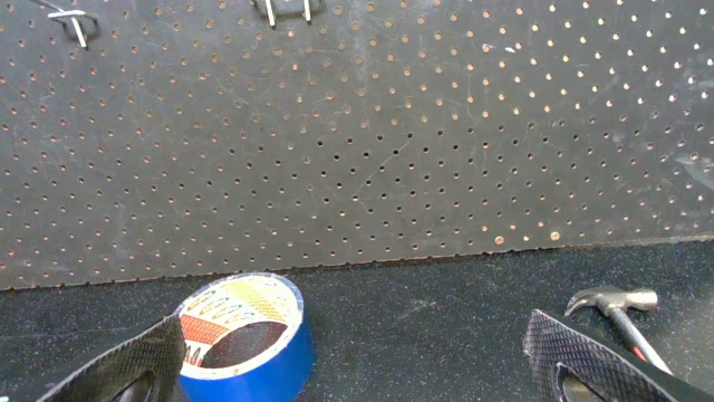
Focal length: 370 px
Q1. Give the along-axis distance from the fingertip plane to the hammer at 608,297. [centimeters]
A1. Around 13.6cm forward.

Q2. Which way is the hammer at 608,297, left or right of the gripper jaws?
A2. Should be right.

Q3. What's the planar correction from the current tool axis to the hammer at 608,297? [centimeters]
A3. Go 18.7cm right and 11.6cm down.

